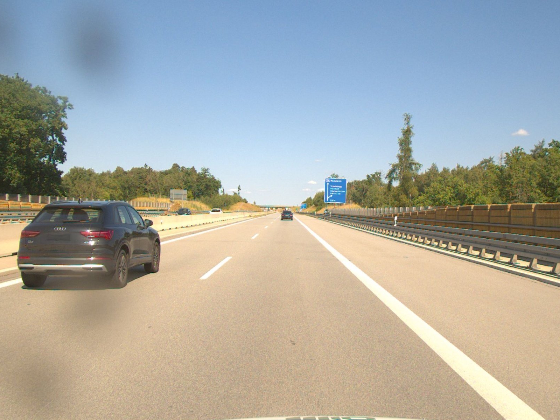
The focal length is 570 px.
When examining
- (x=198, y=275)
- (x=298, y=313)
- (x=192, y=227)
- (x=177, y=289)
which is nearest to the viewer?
(x=298, y=313)

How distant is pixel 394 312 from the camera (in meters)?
8.52

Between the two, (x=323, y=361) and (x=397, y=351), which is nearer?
(x=323, y=361)

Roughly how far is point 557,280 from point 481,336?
6.33 m

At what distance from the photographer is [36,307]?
861 centimetres

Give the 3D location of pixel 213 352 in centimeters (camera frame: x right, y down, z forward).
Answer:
(-69, 142, 593)

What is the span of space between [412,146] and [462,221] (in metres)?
42.6

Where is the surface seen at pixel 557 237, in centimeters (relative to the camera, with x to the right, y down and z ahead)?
(810, 76, 1625)

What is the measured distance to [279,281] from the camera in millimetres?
11994

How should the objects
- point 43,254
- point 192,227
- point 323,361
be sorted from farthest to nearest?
1. point 192,227
2. point 43,254
3. point 323,361

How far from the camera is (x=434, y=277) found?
12.9 metres

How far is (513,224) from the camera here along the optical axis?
63.6 ft

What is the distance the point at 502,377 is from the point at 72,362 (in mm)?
4117

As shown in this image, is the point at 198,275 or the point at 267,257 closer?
the point at 198,275

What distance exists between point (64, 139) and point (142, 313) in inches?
2380

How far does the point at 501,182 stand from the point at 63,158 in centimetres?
5463

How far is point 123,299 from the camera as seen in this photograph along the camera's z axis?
9.35 m

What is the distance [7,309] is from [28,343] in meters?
2.34

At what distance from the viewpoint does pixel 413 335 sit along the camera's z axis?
685 cm

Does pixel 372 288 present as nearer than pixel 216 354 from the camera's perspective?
No

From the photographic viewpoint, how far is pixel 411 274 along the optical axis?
1354 centimetres

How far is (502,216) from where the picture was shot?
66.7 feet

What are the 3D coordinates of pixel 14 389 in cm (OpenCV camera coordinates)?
(-221, 142, 479)
